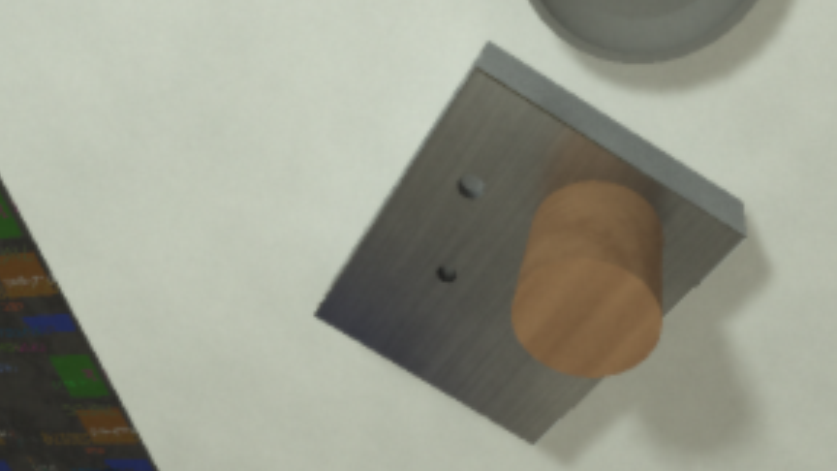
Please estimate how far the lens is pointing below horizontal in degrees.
~55°

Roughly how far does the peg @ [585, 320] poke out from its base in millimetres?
~36 mm

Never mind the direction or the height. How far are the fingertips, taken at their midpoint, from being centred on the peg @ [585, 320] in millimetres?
~21 mm

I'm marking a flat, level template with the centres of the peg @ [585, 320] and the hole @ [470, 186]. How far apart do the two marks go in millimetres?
~36 mm

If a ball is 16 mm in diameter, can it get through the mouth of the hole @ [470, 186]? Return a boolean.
false

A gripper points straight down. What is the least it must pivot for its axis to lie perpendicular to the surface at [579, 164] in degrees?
~0°

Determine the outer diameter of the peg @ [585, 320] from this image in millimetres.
~35 mm

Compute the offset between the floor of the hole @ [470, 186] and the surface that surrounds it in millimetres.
~4 mm

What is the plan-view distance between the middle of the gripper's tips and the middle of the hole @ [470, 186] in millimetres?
~20 mm

